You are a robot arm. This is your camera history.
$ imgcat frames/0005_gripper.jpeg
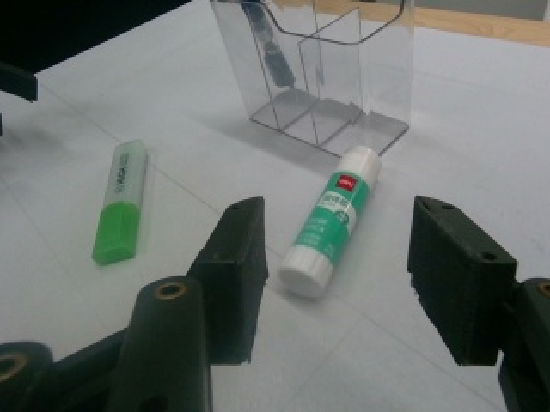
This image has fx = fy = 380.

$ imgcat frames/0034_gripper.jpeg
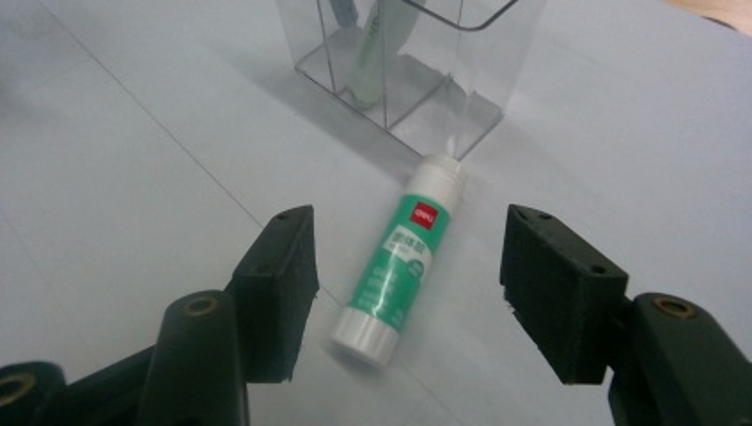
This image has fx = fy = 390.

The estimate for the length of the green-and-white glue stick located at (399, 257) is 97 millimeters.
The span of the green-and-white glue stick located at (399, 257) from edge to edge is 22 millimeters.
